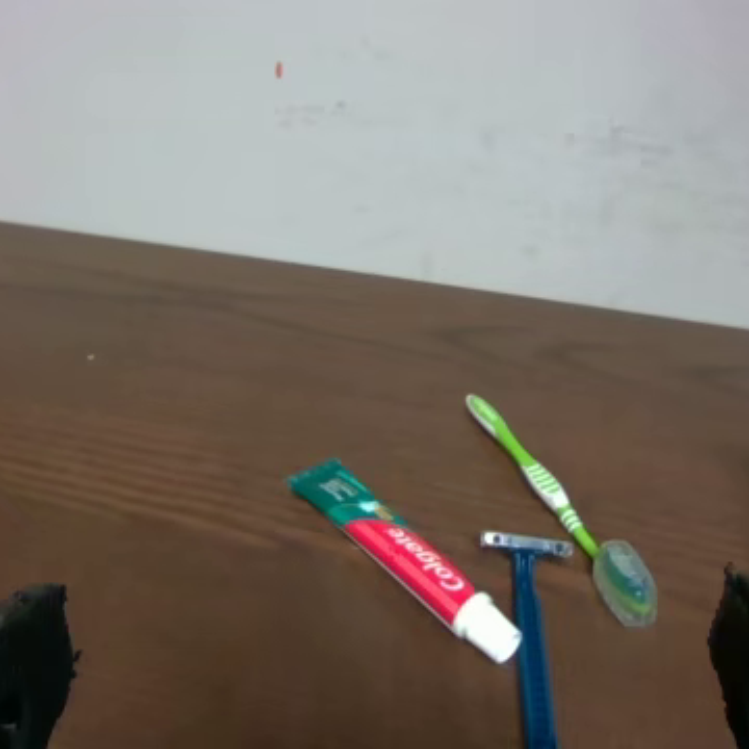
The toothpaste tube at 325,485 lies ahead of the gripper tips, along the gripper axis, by 22.2 centimeters.
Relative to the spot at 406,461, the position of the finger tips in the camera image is lower.
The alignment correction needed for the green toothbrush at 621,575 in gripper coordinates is 11.2 centimeters to the right and 14.9 centimeters down.
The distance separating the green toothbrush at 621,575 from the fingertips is 25.2 centimeters.
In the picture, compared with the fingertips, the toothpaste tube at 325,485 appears higher.
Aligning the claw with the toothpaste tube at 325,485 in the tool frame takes 2.9 centimeters to the left and 13.5 centimeters down.
